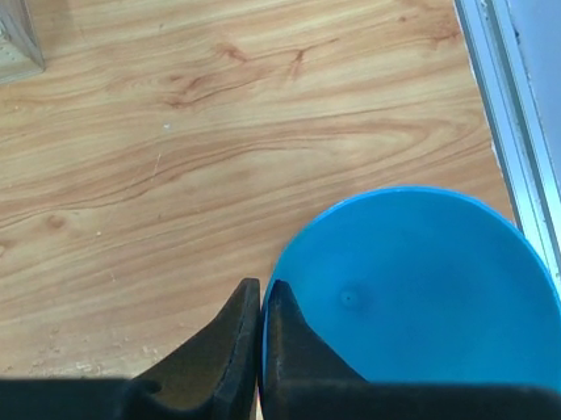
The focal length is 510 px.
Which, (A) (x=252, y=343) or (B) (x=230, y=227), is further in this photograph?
(B) (x=230, y=227)

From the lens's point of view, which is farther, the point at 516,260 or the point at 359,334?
the point at 359,334

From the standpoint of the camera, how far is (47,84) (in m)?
0.30

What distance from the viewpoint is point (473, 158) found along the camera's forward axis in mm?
310

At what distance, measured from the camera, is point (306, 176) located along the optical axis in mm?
302

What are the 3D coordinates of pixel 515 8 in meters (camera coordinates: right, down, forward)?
(0.168, -0.144, 0.364)

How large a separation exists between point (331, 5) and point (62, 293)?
0.756ft

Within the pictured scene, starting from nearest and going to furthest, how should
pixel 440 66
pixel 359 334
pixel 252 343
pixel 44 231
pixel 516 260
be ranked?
pixel 252 343 → pixel 516 260 → pixel 359 334 → pixel 44 231 → pixel 440 66

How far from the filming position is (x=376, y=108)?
1.010 feet

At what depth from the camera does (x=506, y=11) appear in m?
0.36

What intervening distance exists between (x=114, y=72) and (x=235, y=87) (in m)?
0.07

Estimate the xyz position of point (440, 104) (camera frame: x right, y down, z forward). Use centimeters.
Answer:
(9.7, -6.4, 31.1)

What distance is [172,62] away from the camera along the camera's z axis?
30.2 centimetres

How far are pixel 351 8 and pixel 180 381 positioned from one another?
0.28 meters

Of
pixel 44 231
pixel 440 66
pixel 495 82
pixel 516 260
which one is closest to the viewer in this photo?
pixel 516 260

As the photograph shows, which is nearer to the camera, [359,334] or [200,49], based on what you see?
[359,334]

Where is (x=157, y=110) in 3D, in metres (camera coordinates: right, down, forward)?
(-0.071, -0.057, 0.299)

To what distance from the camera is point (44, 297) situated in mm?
287

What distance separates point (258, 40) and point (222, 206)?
10.1cm

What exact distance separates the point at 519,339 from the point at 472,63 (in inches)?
8.77

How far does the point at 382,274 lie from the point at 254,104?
0.17 m

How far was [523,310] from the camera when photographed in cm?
14.4

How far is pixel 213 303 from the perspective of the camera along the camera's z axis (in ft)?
0.96
